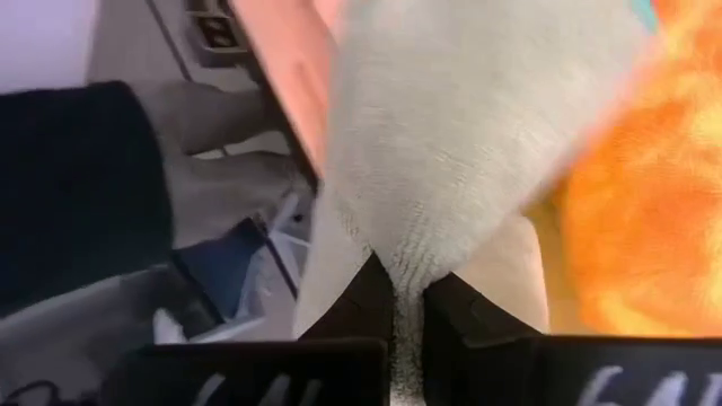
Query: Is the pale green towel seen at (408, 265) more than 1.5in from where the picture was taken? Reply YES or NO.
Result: YES
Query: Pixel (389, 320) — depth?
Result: approximately 66mm
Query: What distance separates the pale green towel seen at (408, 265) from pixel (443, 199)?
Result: approximately 22mm
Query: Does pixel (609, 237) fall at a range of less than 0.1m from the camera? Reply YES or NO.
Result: NO
